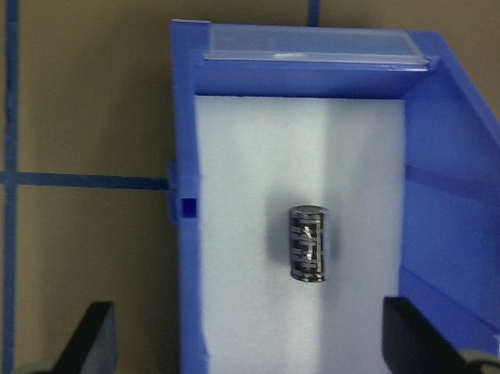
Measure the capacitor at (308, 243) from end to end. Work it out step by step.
Actual size ~ 5.7 cm
Endpoints: (308, 205), (308, 281)
Size in pixels = 281 - 205 = 76 px
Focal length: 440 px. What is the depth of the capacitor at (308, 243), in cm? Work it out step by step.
Depth = focal length * actual size / size in pixels = 440 * 5.7 / 76 = 33.0 cm
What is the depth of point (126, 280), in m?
0.362
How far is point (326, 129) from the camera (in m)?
0.347
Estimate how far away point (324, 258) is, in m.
0.328
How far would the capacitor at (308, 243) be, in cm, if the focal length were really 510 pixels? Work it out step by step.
Depth = focal length * actual size / size in pixels = 510 * 5.7 / 76 = 38.2 cm
